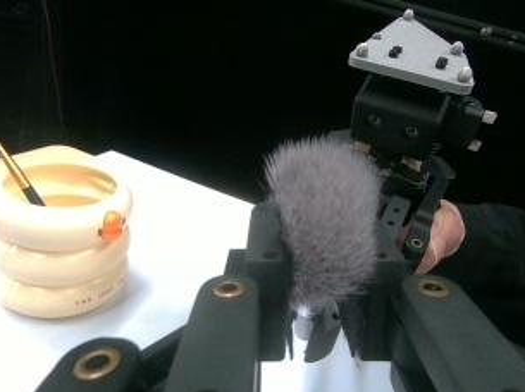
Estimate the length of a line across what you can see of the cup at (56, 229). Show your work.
Real size ≈ 12.4 cm
Edges: (56, 164), (56, 317)
Size in the image = 317 − 164 = 153 px
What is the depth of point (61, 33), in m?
1.19
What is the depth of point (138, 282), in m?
0.35
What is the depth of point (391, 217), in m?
0.18
